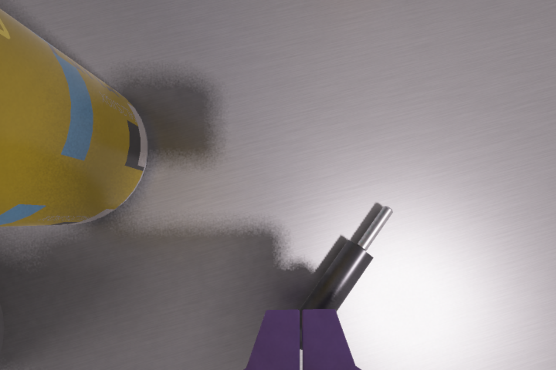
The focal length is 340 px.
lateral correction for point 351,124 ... right
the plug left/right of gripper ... right
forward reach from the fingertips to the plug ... 2.0 cm
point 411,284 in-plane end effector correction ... 4.1 cm to the right, 0.2 cm up
